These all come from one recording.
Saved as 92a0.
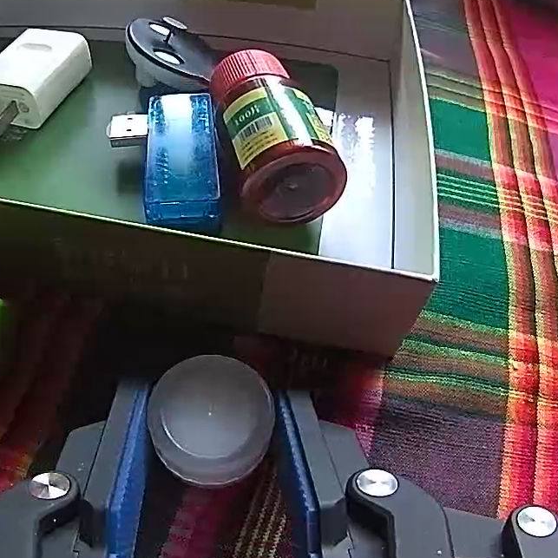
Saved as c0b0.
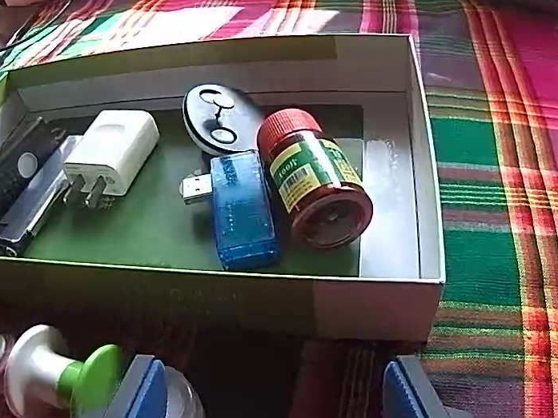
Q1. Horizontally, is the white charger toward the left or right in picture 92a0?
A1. Left

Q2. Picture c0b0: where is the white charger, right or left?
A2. Left

